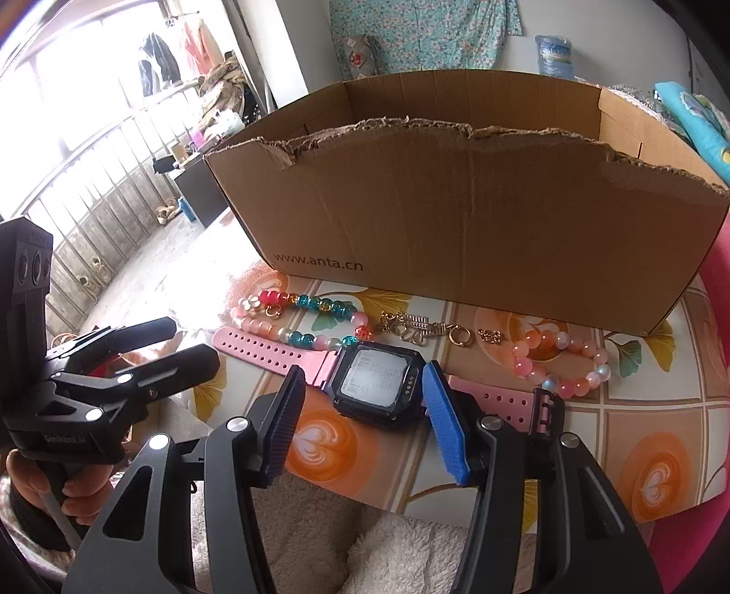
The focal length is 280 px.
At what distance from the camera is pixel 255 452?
0.069m

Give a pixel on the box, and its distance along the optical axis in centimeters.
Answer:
(479, 219), 11.5 centimeters

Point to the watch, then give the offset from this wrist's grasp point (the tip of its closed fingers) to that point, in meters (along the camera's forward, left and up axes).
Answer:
[378,388], offset (-0.007, -0.007, -0.002)

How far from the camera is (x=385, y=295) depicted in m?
0.190

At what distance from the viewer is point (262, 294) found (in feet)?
0.710

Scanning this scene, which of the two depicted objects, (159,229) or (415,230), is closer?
(415,230)

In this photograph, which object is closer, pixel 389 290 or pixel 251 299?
pixel 389 290

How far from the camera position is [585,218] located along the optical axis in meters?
0.086

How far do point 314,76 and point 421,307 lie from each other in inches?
78.89

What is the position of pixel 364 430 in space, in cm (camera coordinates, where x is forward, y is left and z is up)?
(13.6, -0.2, -6.6)

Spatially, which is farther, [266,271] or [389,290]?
[266,271]

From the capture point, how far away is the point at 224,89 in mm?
1435

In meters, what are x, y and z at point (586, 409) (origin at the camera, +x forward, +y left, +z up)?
(0.105, -0.120, -0.056)

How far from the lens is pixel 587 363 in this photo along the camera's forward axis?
0.393 feet

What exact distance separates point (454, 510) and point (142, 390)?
0.501 ft

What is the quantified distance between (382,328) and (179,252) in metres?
1.753

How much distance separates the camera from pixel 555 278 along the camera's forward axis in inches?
4.67

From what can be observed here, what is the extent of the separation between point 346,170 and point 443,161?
4.6cm

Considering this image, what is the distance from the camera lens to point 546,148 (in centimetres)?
7.4
